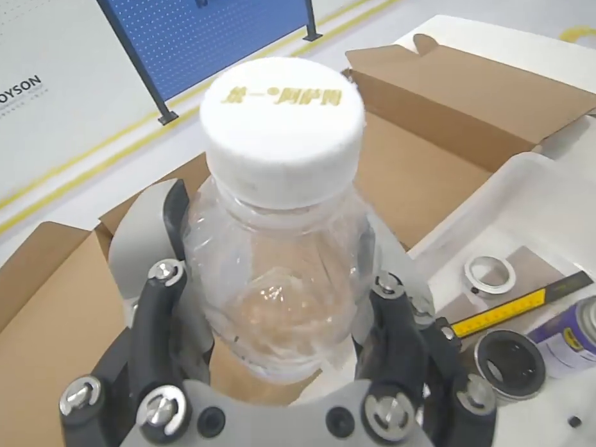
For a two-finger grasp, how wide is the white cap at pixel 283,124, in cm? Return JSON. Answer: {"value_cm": 3.4}
